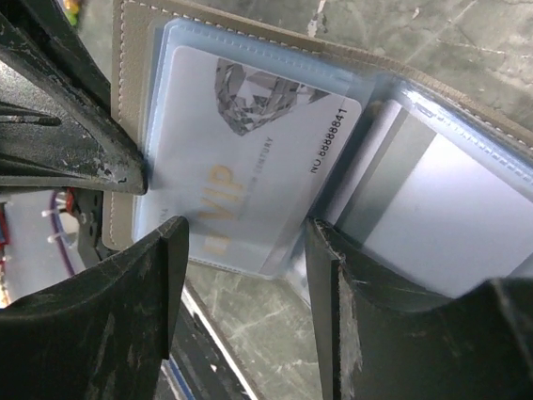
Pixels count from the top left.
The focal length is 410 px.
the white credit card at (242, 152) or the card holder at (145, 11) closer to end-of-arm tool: the white credit card
